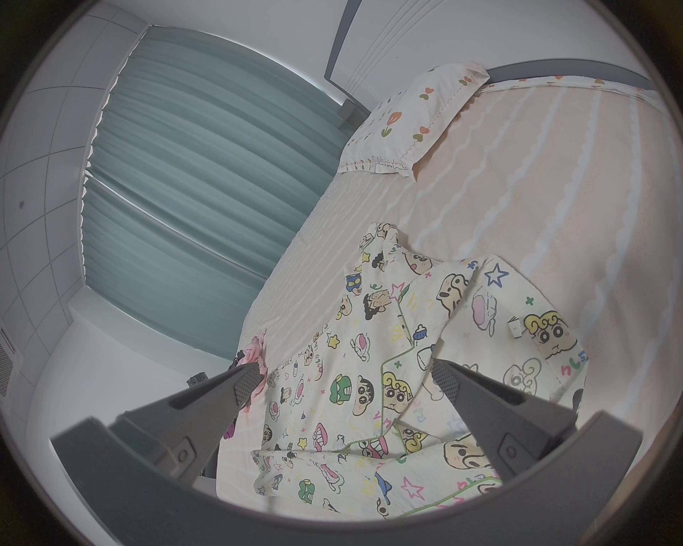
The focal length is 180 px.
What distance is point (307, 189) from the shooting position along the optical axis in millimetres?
1441

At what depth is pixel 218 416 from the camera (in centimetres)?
5.2

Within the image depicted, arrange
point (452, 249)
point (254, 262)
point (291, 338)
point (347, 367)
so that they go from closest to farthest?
point (452, 249)
point (347, 367)
point (291, 338)
point (254, 262)

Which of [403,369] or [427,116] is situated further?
[427,116]

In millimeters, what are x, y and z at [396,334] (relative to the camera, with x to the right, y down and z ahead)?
(72, 80, 229)

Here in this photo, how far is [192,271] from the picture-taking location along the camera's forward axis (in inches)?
60.08

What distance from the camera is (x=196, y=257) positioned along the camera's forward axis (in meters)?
1.478

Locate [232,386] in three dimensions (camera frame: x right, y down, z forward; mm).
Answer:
(-46, 48, 64)

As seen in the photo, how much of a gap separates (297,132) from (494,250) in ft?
5.172

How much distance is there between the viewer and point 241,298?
5.922ft

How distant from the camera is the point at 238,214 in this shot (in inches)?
55.44

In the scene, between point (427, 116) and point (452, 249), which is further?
point (427, 116)

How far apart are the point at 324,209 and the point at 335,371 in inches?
32.08

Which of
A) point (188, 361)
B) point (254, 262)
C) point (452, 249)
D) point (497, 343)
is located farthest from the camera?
point (188, 361)

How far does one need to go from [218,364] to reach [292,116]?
3029mm

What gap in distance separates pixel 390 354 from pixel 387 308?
0.072 metres

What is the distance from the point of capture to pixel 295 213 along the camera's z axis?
151.5cm

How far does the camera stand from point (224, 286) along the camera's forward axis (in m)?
1.694

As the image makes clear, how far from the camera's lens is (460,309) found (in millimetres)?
171

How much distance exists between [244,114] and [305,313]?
5.094 ft

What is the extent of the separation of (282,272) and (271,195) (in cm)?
74.9

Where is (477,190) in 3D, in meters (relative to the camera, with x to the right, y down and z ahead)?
(0.200, -0.122, 0.217)

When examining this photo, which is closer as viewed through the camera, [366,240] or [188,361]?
[366,240]
